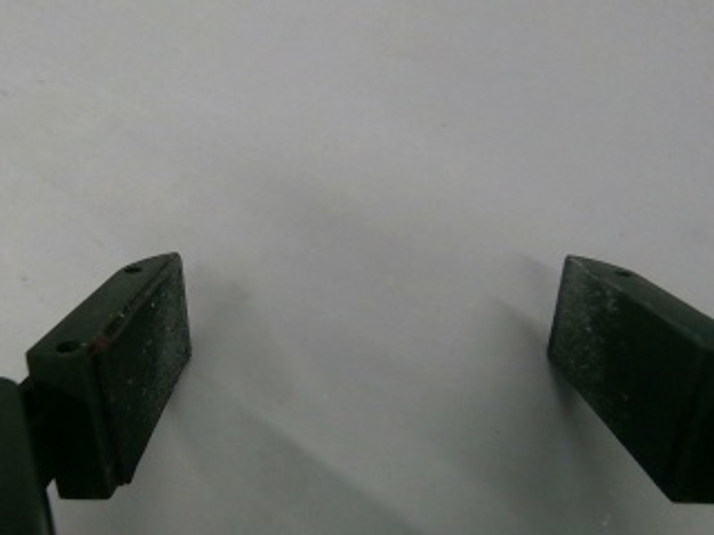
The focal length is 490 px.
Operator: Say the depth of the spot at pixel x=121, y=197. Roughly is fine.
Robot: 5 inches
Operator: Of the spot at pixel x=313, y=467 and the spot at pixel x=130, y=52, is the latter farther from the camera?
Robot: yes
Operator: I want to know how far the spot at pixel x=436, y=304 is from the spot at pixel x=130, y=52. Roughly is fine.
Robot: 5 inches
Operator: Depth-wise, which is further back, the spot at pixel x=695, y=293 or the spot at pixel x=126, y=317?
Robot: the spot at pixel x=695, y=293
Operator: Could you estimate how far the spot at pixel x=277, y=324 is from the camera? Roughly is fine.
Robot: 4 inches
